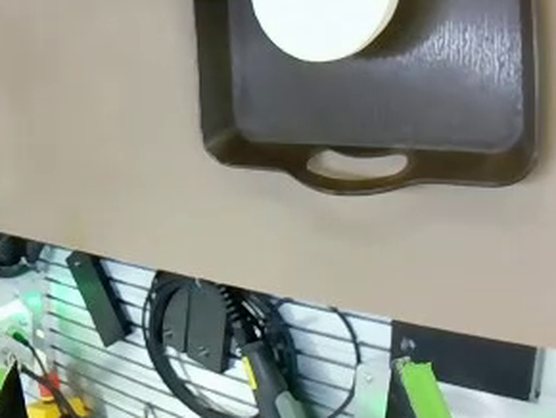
I want to know how far the spot at 202,127 is from the camera. [cm] Round it. Tell me briefly. -> Looks like 58cm.
the spot at 246,81 further than 36cm from cam
Reply YES or NO. -> YES
Between the spot at 177,177 and the spot at 186,46, what's the distance (cm)? Round it. Tell me briefly. -> The distance is about 12cm.
Can you tell me which is farther away, the spot at 257,56 or the spot at 6,106? Tell me briefly. -> The spot at 6,106 sits farther back.
Camera distance of the spot at 215,85 (cm)? Round it. Tell me briefly. -> I'd say 58cm.
If I drew a straight line from the spot at 257,56 to the spot at 202,127, how long would it be (cm)? Round it. Tell me briefly. -> roughly 8cm
Range to the spot at 186,46 (cm)? Round it. Tell me briefly. -> Somewhere near 61cm.
